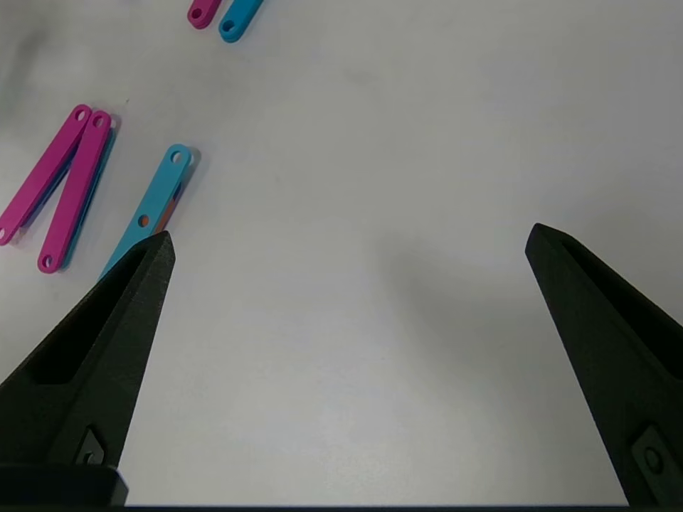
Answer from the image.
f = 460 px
Tell me how far it is between the spot at 316,99 and the spot at 676,263.
1) 22.9 centimetres
2) 15.0 centimetres
3) 34.9 centimetres
4) 9.8 centimetres
1
Estimate, in the real 3D scene, the distance from the spot at 514,185 to the spot at 155,165.
1) 16.7 centimetres
2) 24.6 centimetres
3) 36.4 centimetres
2
Could you work out the distance between the spot at 432,212 and the spot at 523,467?
1) 30.0 centimetres
2) 14.4 centimetres
2
Estimate the camera's range to the spot at 312,437.
1) 26.3 centimetres
2) 48.0 centimetres
1
